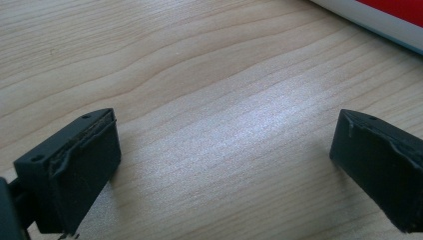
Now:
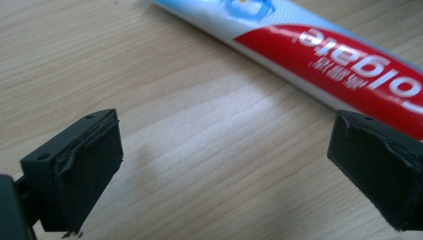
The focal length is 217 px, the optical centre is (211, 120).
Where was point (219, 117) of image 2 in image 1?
[276, 52]
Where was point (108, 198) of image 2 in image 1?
[158, 120]
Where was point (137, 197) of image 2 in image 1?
[189, 121]
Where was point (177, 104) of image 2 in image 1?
[231, 38]
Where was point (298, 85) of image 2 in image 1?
[364, 20]
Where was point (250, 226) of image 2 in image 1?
[316, 160]
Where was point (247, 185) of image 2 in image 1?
[310, 118]
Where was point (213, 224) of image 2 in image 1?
[274, 154]
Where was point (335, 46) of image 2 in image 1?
out of view
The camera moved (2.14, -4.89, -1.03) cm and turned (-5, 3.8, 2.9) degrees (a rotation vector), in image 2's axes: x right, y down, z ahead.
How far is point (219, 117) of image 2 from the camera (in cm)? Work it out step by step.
In image 1: (276, 52)
Lens distortion: small
Without the rotation = (276, 52) rotated by (5, -3.8, -2.9) degrees = (258, 29)
Shift in y = 29 - 117 = -88 px
Pixels from centre = 29 - 120 = -91 px
Depth = (focal length * move down - pixels from centre * move ahead) / shift = (217 * (-4.89) - (-91) * (-1.03)) / (-88) = (-1061.13 - 93.73) / (-88) = -1154.86 / (-88) = 13.1 cm
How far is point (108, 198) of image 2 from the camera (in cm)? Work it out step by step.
In image 1: (158, 120)
Lens distortion: small
Without the rotation = (158, 120) rotated by (5, -3.8, -2.9) degrees = (142, 104)
Shift in y = 104 - 198 = -94 px
Pixels from centre = 104 - 120 = -16 px
Depth = (focal length * move down - pixels from centre * move ahead) / shift = (217 * (-4.89) - (-16) * (-1.03)) / (-94) = (-1061.13 - 16.48) / (-94) = -1077.61 / (-94) = 11.5 cm
